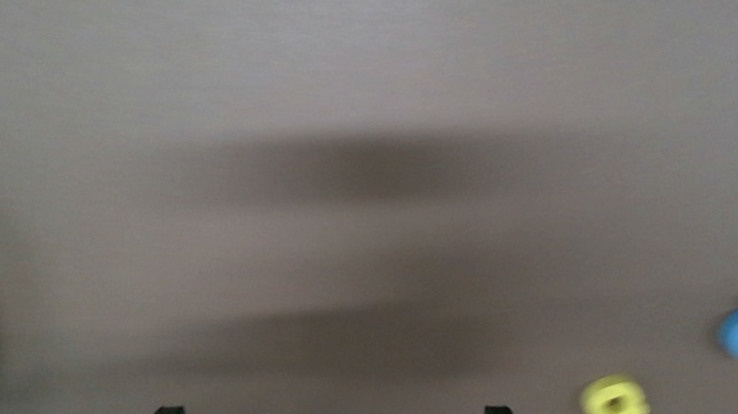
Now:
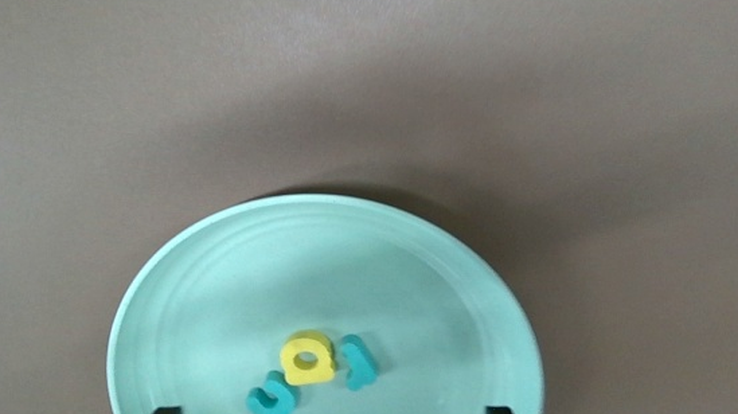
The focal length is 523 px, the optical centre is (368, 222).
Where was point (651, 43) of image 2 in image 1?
[113, 64]
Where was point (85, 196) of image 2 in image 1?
out of view
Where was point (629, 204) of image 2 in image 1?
[86, 215]
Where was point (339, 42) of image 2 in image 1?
out of view
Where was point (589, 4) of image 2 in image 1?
[55, 7]
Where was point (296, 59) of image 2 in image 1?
out of view
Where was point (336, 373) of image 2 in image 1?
out of view
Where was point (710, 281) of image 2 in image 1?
[163, 313]
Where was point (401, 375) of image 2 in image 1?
out of view
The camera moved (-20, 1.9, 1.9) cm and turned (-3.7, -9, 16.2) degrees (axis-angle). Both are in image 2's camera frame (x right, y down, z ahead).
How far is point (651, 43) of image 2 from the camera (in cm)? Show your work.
Same point in image 1: (113, 64)
Lens distortion: small
Without the rotation = (113, 64) rotated by (3.7, 9, -16.2) degrees = (168, 102)
Parallax in x = 168 - 651 = -483 px
Pixels from centre = 168 - 368 = -200 px
Depth = (focal length * move right - pixels from centre * move ahead) / parallax = (523 * (-20) - (-200) * 1.9) / (-483) = (-10460 - (-380)) / (-483) = -10080 / (-483) = 20.9 cm
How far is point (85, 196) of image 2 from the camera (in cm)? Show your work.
Same point in image 1: out of view, so can't triangulate
Depth ~ 23.5 cm
